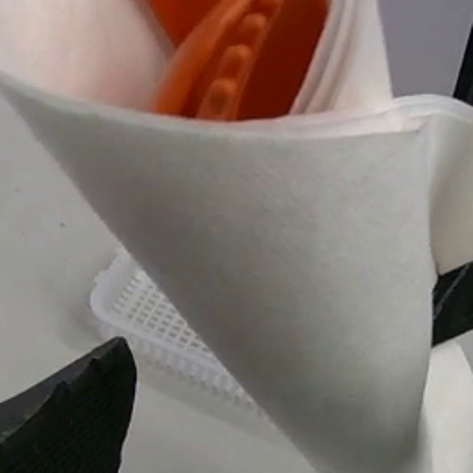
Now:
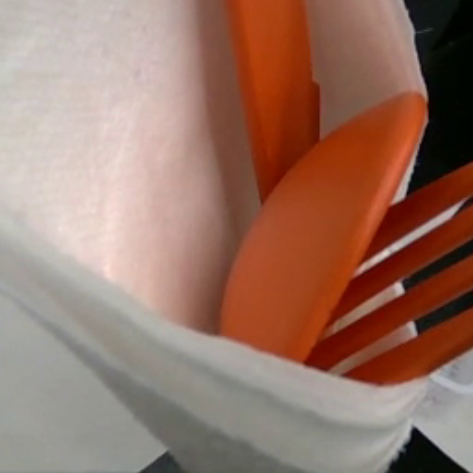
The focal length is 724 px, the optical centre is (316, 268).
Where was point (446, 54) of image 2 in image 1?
hidden
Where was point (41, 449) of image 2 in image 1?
out of view
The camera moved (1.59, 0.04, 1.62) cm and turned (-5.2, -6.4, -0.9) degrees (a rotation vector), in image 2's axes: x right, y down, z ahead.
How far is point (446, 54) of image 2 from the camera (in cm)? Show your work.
Match in image 1: hidden, so can't triangulate
Depth by eye ≈ 16.7 cm
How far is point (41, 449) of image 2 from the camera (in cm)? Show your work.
Match in image 1: out of view, so can't triangulate
Depth by eye ≈ 45.6 cm
